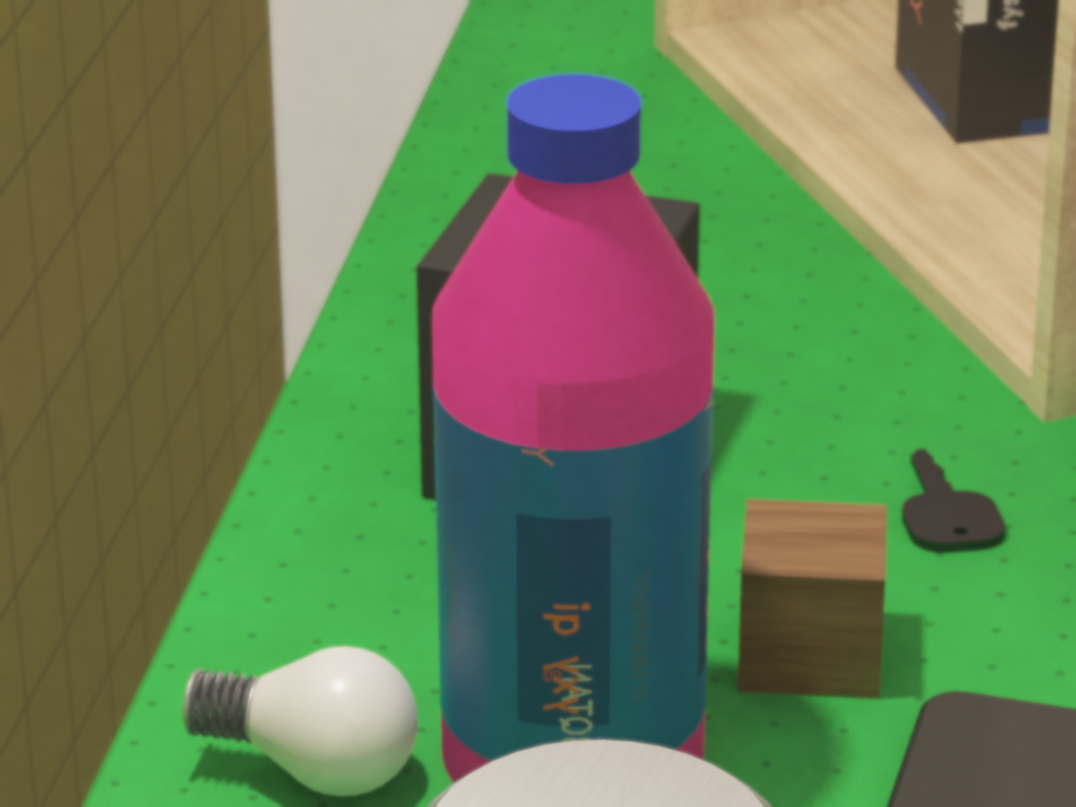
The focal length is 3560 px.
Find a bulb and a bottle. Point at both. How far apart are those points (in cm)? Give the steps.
Bulb: pixel (314, 717), depth ≈ 84.5 cm
Bottle: pixel (572, 449), depth ≈ 80.2 cm
Offset across the image ≈ 8.8 cm
Depth offset = 84.5 - 80.2 = 4.3 cm
Distance = sqrt(offset across the image^2 + depth offset^2) = sqrt(8.8^2 + 4.3^2) = 9.8 cm
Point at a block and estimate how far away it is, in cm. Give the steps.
Pixel: (812, 598)
Edges: (807, 694), (816, 502)
Size in pixels = sqrt((816 - 807)^2 + (694 - 502)^2) = 192 px
Actual size ≈ 4.9 cm
Distance from the camera = focal length * actual size / size in pixels = 3560 * 4.9 / 192 = 90.9 cm
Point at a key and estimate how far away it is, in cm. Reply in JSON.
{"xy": [949, 513], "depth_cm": 97.2}
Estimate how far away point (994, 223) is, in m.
1.111
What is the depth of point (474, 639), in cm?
83.9
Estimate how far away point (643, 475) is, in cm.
81.0
